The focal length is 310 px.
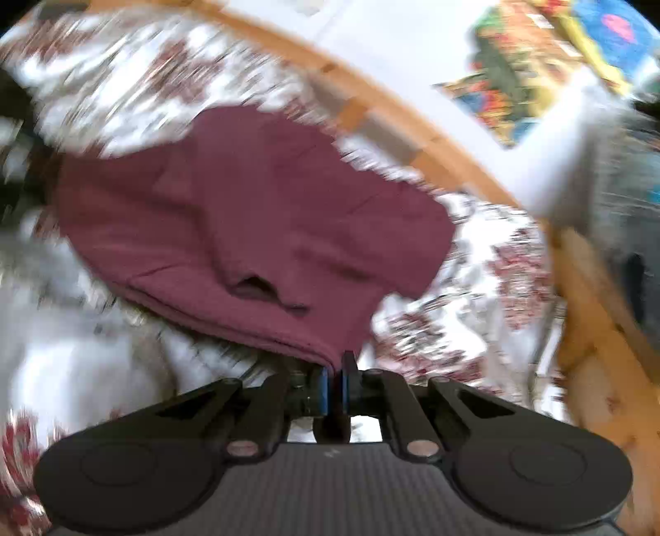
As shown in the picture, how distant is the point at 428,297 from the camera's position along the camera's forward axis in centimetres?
38.4

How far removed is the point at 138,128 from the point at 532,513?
48.0cm

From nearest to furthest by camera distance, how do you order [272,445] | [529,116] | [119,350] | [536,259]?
[272,445] → [119,350] → [536,259] → [529,116]

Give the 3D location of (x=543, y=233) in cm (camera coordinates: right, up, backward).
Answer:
(41.3, 11.0, -49.9)

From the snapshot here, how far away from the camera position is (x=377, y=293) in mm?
329

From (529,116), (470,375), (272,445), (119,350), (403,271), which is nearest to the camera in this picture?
(272,445)

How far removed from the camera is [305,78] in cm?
57.1

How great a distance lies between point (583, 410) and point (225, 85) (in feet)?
2.63

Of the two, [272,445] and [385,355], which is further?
[385,355]

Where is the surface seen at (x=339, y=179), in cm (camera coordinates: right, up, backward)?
(0.7, 15.7, -42.5)

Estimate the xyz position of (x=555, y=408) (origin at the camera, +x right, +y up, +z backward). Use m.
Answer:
(0.293, -0.159, -0.307)

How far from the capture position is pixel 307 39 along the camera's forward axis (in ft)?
1.84

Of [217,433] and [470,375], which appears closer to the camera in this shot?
[217,433]

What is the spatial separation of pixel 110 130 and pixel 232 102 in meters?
0.26

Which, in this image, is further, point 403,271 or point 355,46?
point 355,46

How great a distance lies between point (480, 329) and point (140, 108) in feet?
1.87

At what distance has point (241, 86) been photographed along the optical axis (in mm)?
476

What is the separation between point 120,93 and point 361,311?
454mm

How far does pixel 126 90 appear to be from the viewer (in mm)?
301

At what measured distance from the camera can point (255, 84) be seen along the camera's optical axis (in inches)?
19.51

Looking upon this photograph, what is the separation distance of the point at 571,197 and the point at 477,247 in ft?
1.43

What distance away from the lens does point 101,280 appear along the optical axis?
15.4cm

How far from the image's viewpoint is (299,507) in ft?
0.14
